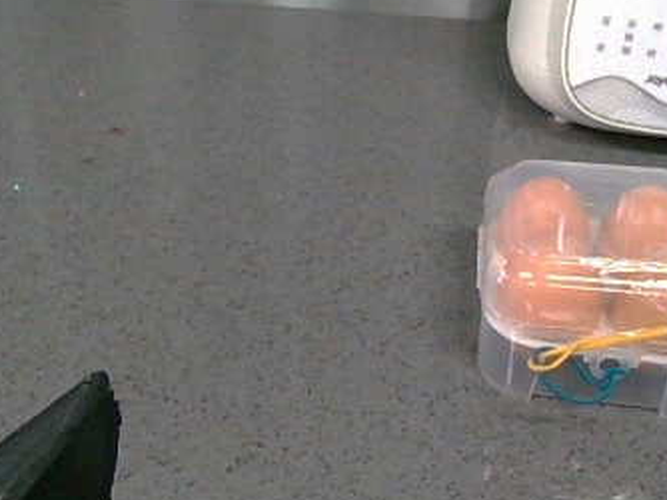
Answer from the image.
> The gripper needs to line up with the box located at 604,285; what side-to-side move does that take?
right 3.2 in
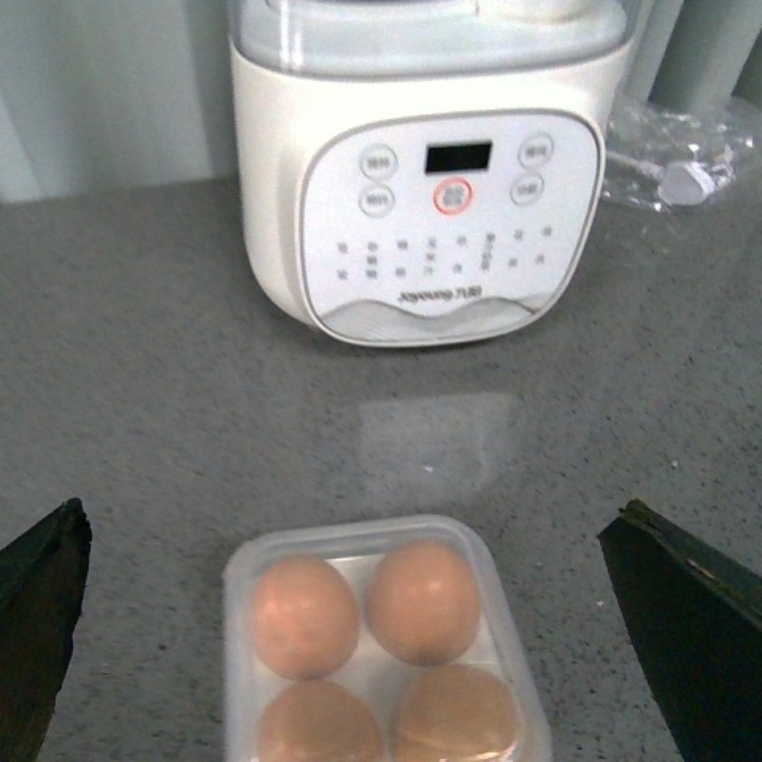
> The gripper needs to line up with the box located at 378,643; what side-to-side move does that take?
right 0.9 in
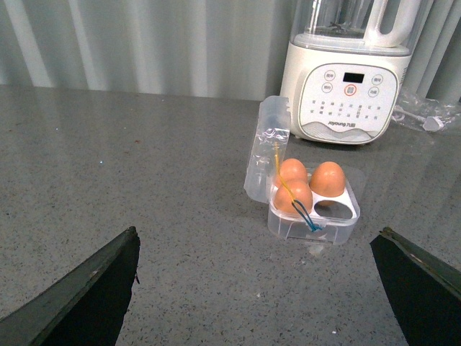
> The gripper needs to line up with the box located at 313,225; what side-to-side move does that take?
right 3.2 in
